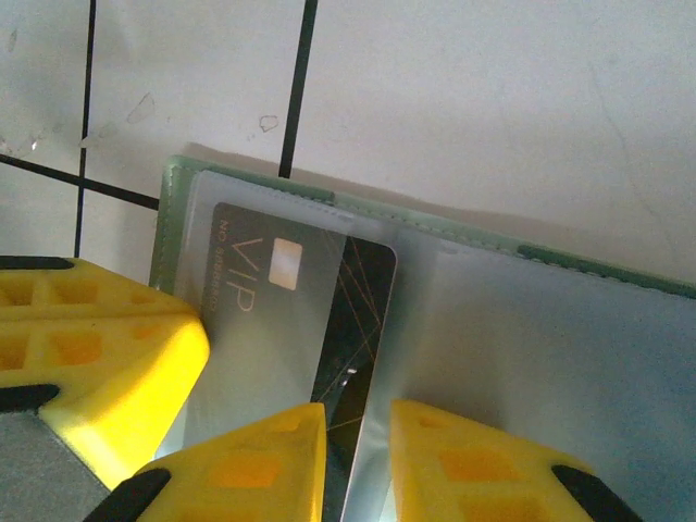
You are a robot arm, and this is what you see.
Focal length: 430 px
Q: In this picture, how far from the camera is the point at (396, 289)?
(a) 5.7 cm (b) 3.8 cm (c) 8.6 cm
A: c
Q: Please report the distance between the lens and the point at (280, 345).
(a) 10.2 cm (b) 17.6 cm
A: a
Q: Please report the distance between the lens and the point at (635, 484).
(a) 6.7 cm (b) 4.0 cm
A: a
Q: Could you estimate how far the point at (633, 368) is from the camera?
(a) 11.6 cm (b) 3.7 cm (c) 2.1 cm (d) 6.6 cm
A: d
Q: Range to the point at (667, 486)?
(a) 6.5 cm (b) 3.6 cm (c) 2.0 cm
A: a
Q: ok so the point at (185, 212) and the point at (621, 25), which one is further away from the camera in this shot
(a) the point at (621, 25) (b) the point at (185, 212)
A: b
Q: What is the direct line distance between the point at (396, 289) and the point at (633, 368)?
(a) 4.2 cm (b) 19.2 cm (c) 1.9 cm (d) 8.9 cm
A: a
